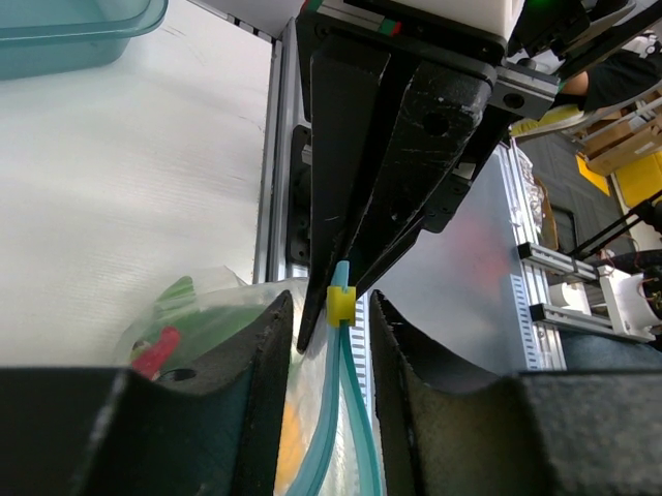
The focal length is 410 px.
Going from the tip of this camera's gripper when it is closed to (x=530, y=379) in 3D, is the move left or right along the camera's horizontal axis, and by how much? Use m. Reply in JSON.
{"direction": "right", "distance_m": 0.018}

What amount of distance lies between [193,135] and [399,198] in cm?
38.5

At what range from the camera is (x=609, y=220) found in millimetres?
3405

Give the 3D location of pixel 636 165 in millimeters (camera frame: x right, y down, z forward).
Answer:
(2741, -775, 3629)

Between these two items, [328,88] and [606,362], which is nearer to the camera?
[328,88]

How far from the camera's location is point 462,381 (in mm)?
72

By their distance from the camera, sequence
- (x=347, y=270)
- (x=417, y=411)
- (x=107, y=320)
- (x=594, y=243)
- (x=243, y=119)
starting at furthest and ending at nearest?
(x=594, y=243), (x=243, y=119), (x=107, y=320), (x=347, y=270), (x=417, y=411)

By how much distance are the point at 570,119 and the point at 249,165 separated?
1.37 metres

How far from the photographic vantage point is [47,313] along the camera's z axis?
0.32 m

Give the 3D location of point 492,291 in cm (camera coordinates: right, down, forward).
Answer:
(26.7, 6.9, 68.1)

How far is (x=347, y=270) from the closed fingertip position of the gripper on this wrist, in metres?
0.01

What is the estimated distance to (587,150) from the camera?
3667 millimetres

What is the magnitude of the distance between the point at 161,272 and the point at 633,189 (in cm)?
435.3

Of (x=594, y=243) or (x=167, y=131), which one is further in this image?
(x=594, y=243)

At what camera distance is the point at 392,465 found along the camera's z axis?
0.08m

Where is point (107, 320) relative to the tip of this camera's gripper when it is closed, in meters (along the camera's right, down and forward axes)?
(-0.194, 0.042, 0.196)

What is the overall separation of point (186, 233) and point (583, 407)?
420 millimetres

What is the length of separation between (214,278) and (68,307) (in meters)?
0.13

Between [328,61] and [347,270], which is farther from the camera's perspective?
[347,270]

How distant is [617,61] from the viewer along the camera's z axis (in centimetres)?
126.7

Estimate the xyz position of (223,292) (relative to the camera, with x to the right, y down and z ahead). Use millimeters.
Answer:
(-111, 42, 405)

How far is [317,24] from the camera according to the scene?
12.0 centimetres

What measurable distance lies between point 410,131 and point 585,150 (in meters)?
4.31

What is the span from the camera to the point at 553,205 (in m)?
2.85

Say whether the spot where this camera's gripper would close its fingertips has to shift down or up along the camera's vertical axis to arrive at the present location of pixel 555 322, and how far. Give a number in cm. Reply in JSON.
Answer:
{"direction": "down", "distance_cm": 11.2}

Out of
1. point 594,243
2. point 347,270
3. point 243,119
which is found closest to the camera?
point 347,270

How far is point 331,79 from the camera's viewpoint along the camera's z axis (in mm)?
124
